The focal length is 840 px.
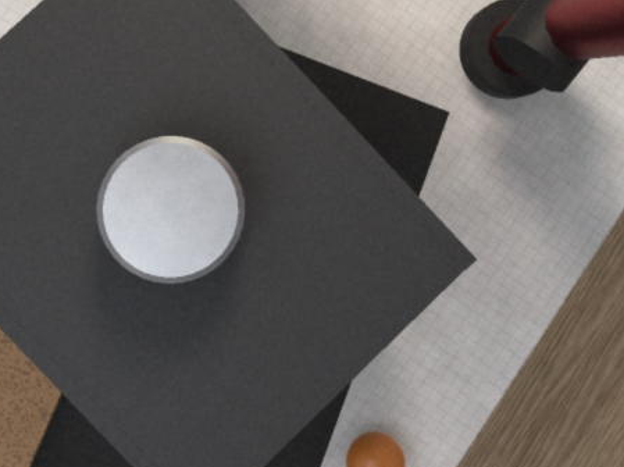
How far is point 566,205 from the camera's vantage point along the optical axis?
3.111 ft

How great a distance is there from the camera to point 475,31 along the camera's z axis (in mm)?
887

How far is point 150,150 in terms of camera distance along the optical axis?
0.471 m

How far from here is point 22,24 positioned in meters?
0.491

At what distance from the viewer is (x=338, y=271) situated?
525 millimetres
